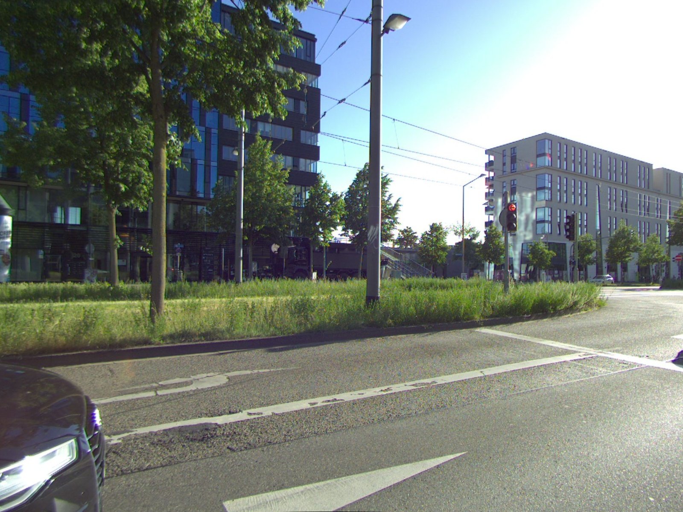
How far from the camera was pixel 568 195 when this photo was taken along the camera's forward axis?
257 feet

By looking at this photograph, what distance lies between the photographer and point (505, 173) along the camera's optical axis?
264 ft

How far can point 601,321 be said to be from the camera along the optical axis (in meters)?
11.1

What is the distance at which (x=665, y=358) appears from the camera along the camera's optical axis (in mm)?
6910

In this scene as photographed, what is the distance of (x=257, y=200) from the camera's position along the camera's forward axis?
29326 millimetres

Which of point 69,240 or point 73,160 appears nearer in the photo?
point 73,160

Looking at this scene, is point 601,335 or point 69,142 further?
point 69,142

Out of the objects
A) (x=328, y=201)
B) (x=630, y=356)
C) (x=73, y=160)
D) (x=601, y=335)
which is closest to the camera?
(x=630, y=356)

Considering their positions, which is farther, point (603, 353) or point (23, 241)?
point (23, 241)

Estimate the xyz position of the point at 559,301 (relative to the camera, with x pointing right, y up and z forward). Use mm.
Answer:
(6889, -1371, 13361)

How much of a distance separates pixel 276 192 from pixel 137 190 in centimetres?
1480

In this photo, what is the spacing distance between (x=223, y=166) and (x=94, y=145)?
2933cm

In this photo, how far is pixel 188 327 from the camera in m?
7.60

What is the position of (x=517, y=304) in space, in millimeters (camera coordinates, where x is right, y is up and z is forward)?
(4895, -1294, 11750)

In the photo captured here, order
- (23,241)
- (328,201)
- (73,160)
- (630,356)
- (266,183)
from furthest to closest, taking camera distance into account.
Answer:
(23,241)
(266,183)
(328,201)
(73,160)
(630,356)

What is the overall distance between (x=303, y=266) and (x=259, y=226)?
20.3 feet

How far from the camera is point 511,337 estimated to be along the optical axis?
8.55 m

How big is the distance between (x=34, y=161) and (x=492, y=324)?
15230 millimetres

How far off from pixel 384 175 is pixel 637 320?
27.9 m

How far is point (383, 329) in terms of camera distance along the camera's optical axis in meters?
8.72

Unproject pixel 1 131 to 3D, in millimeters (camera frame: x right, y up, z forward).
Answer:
(-11610, 4087, 14252)

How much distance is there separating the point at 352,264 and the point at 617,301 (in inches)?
953

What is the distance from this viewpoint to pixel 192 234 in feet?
140
